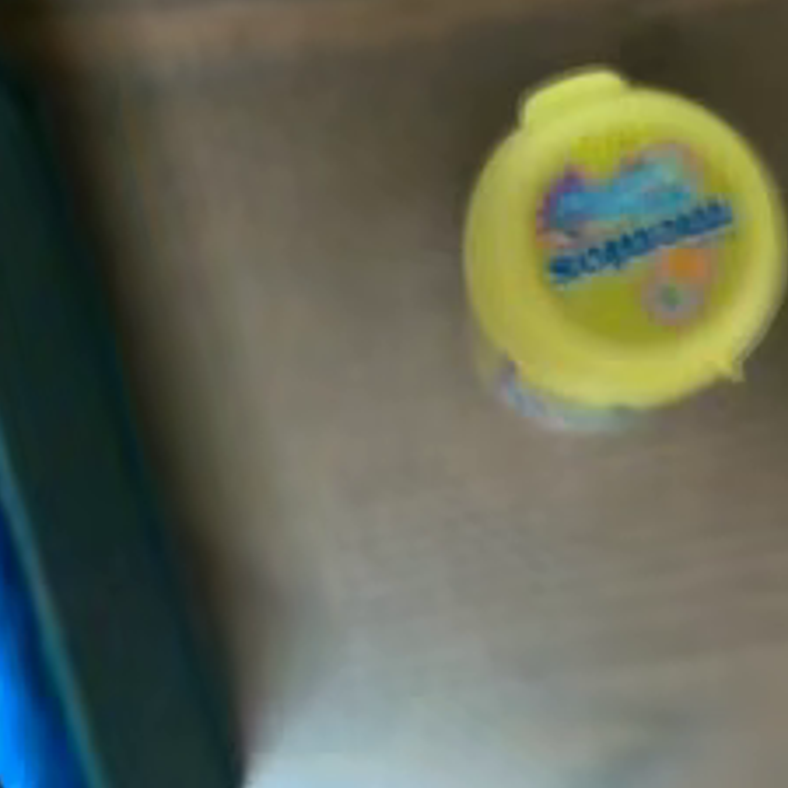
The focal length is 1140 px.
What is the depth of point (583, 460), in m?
0.283
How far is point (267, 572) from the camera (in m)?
0.274
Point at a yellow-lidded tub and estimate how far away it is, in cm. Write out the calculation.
Pixel: (621, 236)
Edges: (626, 85), (626, 415)
Span in the image = 415 - 85 = 330 px
True span ≈ 5.7 cm
Depth = focal length · true span / span in the image = 1140 · 5.7 / 330 = 19.7 cm
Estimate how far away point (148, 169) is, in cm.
28.1
